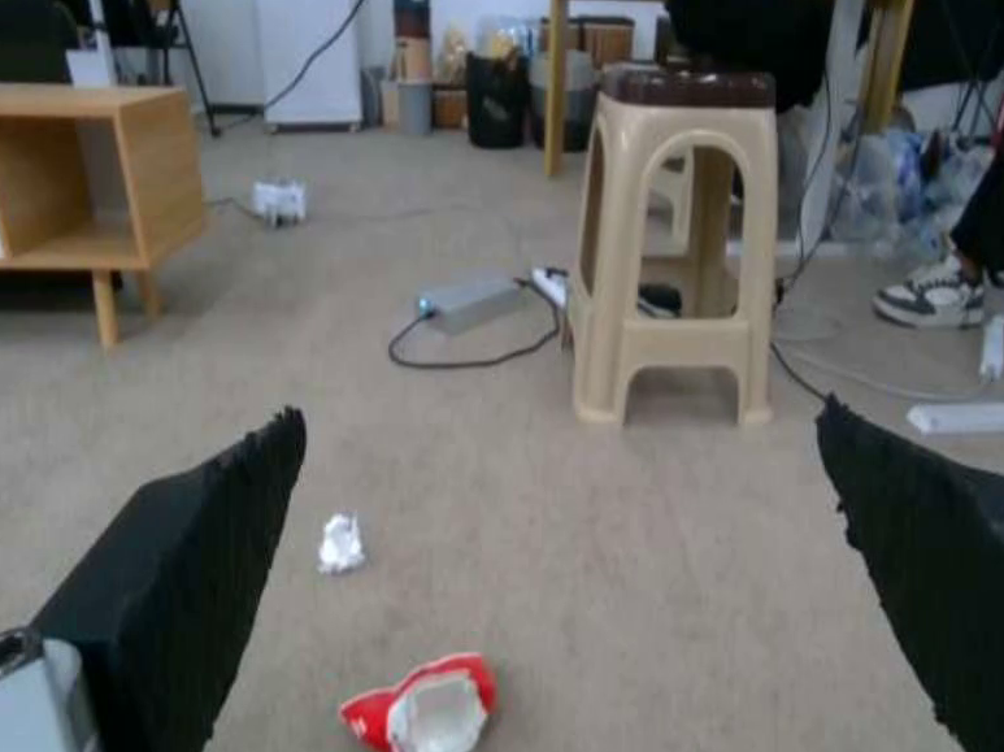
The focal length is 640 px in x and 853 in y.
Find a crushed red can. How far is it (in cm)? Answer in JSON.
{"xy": [424, 721], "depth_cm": 63.7}
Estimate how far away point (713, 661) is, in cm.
76.3
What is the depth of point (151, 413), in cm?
117.7
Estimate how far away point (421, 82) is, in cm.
356.5
